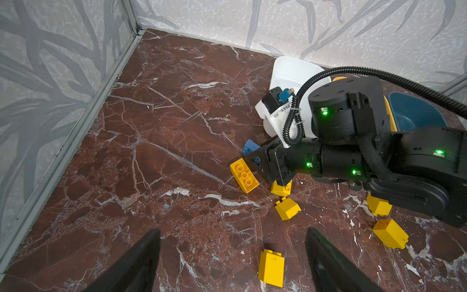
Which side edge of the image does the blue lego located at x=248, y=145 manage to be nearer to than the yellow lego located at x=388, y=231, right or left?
Left.
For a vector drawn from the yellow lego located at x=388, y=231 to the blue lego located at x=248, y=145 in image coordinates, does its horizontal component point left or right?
Left.
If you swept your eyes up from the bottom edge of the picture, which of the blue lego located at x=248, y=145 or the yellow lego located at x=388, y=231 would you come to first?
The yellow lego.
